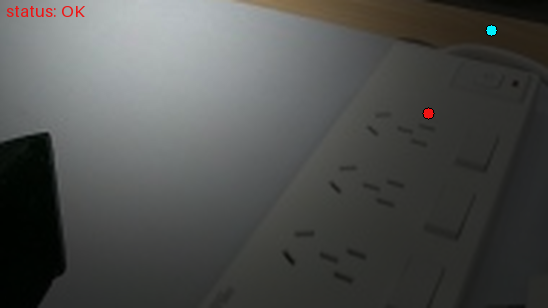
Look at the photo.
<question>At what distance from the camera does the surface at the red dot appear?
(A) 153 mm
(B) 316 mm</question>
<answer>B</answer>
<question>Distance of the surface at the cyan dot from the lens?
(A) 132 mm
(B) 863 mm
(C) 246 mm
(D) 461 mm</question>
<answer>D</answer>
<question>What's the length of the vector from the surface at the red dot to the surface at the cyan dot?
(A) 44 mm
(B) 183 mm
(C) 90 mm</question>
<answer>B</answer>
